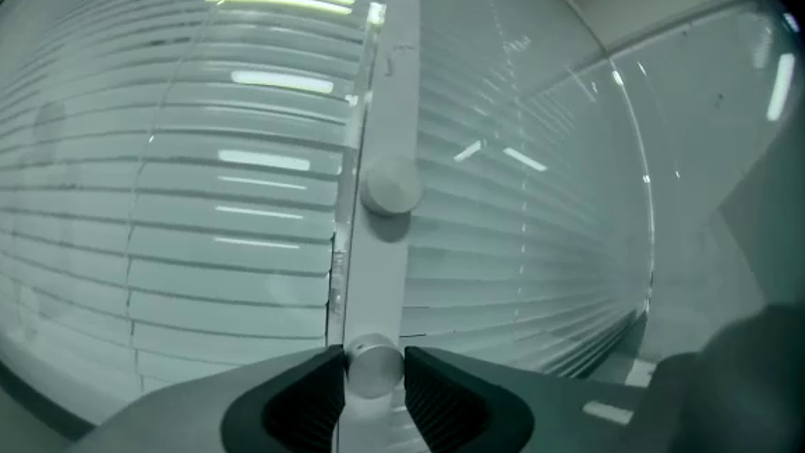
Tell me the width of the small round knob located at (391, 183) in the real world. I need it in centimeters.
3.0 centimeters.
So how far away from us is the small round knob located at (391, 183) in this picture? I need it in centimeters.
10.1 centimeters.
